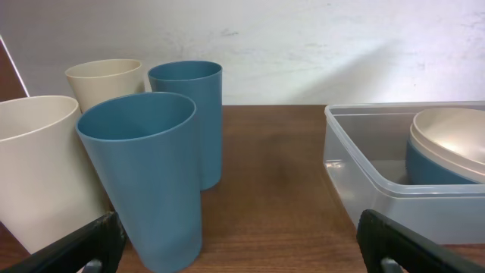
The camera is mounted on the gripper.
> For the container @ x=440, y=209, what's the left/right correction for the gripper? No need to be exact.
right: 0.19 meters
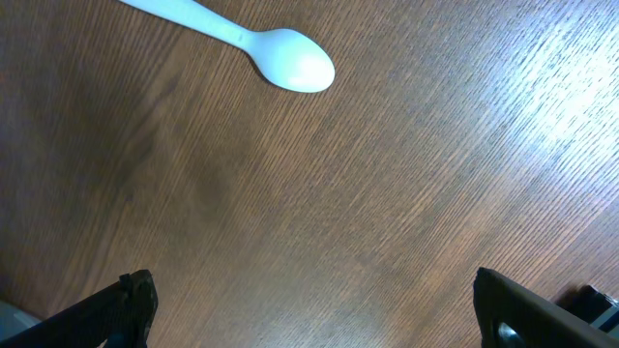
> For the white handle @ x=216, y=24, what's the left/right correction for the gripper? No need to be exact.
left: 0.06 meters
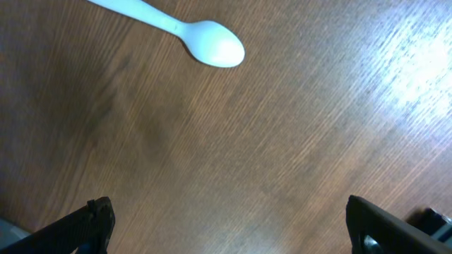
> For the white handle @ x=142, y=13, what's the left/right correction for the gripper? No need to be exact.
left: 0.07 meters
